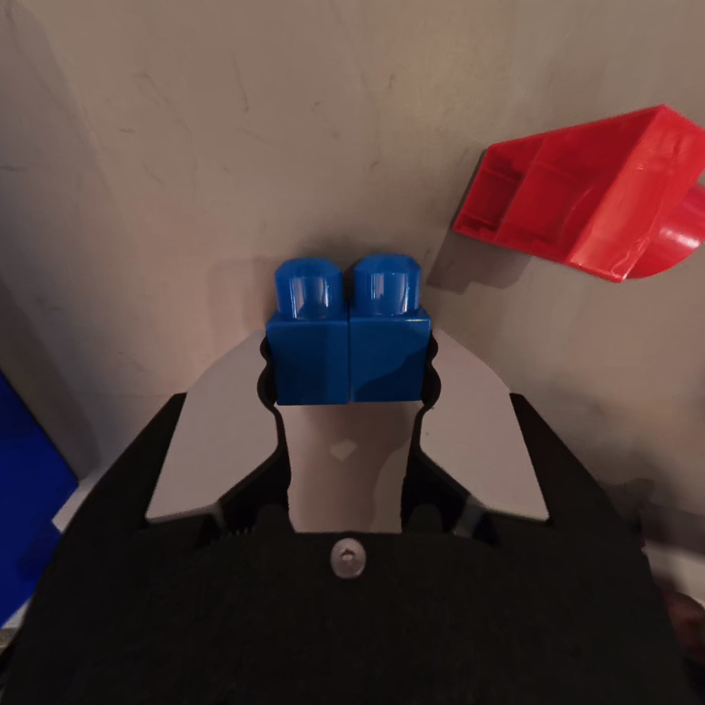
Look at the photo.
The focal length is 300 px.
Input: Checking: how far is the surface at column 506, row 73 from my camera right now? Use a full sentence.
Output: The z-distance from the camera to the surface at column 506, row 73 is 0.10 m.
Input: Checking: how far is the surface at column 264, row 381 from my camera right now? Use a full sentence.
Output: The z-distance from the camera to the surface at column 264, row 381 is 0.10 m.
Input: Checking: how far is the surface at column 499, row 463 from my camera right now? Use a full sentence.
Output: The z-distance from the camera to the surface at column 499, row 463 is 0.07 m.
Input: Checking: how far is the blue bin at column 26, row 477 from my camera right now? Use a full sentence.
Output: The z-distance from the camera to the blue bin at column 26, row 477 is 0.16 m.
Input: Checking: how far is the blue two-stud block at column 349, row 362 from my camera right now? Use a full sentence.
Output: The z-distance from the camera to the blue two-stud block at column 349, row 362 is 0.12 m.
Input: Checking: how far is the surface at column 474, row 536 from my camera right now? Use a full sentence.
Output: The z-distance from the camera to the surface at column 474, row 536 is 0.06 m.
